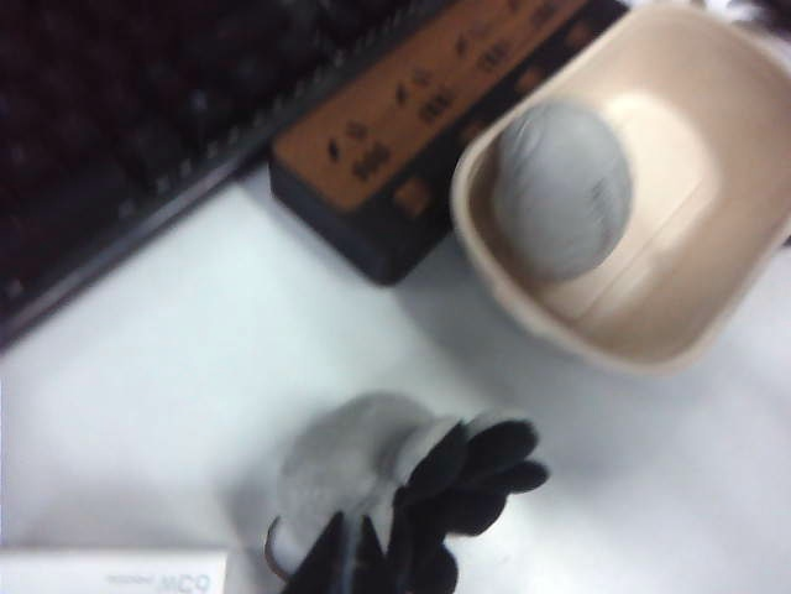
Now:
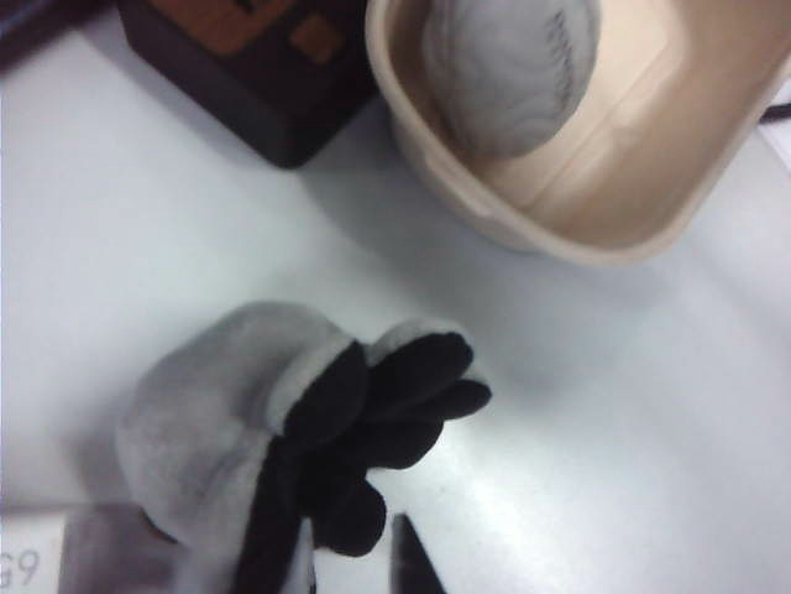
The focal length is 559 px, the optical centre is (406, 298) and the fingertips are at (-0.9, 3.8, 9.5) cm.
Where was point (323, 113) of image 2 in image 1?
[415, 247]
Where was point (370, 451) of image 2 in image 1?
[450, 514]
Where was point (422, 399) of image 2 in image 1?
[497, 472]
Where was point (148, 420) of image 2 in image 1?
[305, 471]
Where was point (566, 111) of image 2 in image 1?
[609, 247]
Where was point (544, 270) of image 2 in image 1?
[592, 376]
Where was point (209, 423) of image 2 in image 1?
[351, 475]
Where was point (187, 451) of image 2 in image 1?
[335, 494]
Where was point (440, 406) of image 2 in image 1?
[508, 481]
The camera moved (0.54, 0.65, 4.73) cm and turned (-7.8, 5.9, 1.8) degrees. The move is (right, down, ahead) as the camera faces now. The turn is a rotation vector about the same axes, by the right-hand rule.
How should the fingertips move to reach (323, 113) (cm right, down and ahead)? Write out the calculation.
Match in image 1: (415, 247)
Lens distortion: small
Without the rotation = (415, 247) rotated by (7.8, -5.9, -1.8) degrees = (354, 169)
Disparity in y = 169 - 113 = 56 px
Pixels from centre = 169 - 298 = -129 px
Depth = (focal length · move down - pixels from centre · move ahead) / disparity = (559 · 0.65 - (-129) · 4.73) / 56 = (363.35 - (-610.17)) / 56 = 973.52 / 56 = 17.4 cm
Right of the camera = (x - centre x) · depth / focal length = (323 - 406) · 17.4 / 559 = -2.6 cm
Down from the camera = (y - centre y) · depth / focal length = (113 - 298) · 17.4 / 559 = -5.8 cm
Offset = (right, down, depth) - fingertips = (-2.6, -5.8, 17.4) - (-0.9, 3.8, 9.5) = (-1.7, -9.6, 7.9) cm
Between the fingers? no
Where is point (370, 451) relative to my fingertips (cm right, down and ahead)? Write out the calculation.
Match in image 1: (450, 514)
Lens distortion: small
Without the rotation = (450, 514) rotated by (7.8, -5.9, -1.8) degrees = (397, 429)
Disparity in x = 397 - 370 = 27 px
Pixels from centre = 397 - 406 = -9 px
Depth = (focal length · move right - pixels from centre · move ahead) / disparity = (559 · 0.54 - (-9) · 4.73) / 27 = (301.86 - (-42.57)) / 27 = 344.43 / 27 = 12.8 cm
Right of the camera = (x - centre x) · depth / focal length = (370 - 406) · 12.8 / 559 = -0.8 cm
Down from the camera = (y - centre y) · depth / focal length = (451 - 298) · 12.8 / 559 = 3.5 cm
Offset = (right, down, depth) - fingertips = (-0.8, 3.5, 12.8) - (-0.9, 3.8, 9.5) = (0.1, -0.3, 3.3) cm
Between the fingers? no
